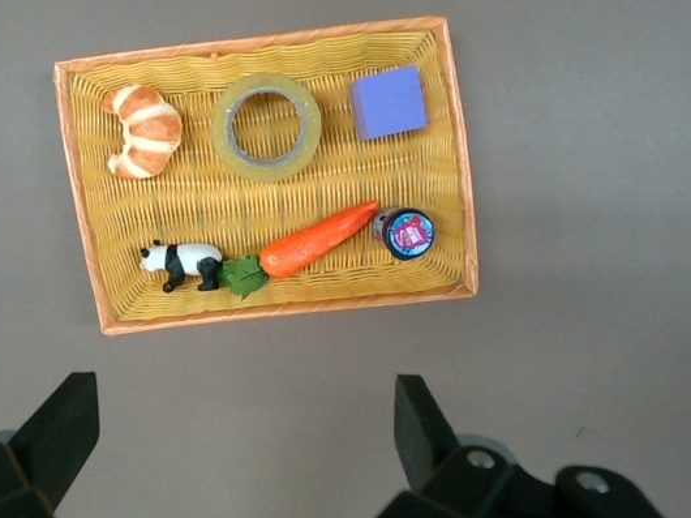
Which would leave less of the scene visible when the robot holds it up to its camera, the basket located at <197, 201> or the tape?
the basket
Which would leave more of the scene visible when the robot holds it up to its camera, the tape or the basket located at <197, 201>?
the tape
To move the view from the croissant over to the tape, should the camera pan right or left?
right
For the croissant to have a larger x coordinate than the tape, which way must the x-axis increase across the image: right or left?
left
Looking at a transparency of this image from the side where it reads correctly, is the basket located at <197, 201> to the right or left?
left
